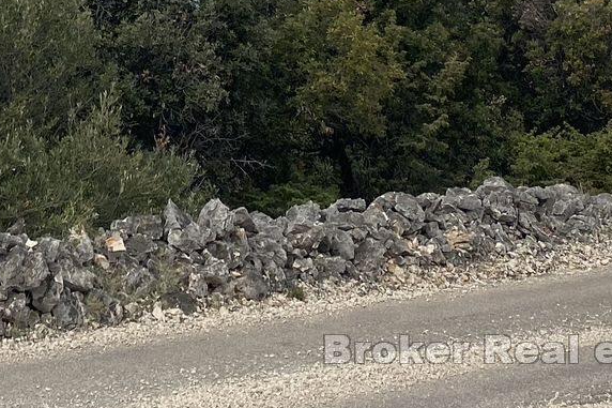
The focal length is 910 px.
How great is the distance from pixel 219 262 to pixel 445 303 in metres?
2.63

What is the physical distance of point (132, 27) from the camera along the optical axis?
20.0m

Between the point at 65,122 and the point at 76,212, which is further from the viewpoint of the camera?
the point at 65,122

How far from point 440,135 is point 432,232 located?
18.2 metres

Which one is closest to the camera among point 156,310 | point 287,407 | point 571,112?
point 287,407

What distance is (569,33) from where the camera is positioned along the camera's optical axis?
99.0 ft

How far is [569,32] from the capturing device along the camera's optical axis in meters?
30.1

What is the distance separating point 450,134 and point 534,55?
4.40 m

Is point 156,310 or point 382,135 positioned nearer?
point 156,310

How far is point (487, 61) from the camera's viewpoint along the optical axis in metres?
31.2

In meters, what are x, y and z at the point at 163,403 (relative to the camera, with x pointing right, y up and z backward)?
(-1.19, -1.66, -7.58)

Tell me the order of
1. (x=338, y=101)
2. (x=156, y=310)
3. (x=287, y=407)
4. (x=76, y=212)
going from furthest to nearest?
(x=338, y=101) > (x=76, y=212) > (x=156, y=310) > (x=287, y=407)

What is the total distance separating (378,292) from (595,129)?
74.9 ft

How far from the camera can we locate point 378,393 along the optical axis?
26.1 feet

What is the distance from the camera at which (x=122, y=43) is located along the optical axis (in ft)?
65.6

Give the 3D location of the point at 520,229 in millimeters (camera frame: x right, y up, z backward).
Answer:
(2956, -353, -12741)

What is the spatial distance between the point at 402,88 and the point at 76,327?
20533mm

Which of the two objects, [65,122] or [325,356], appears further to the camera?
[65,122]

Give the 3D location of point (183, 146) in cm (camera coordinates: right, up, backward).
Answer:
(-303, 143, -2238)

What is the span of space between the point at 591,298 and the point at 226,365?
15.8 ft

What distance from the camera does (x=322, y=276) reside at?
10847 mm

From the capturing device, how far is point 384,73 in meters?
26.1

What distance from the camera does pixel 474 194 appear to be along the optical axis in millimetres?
12960
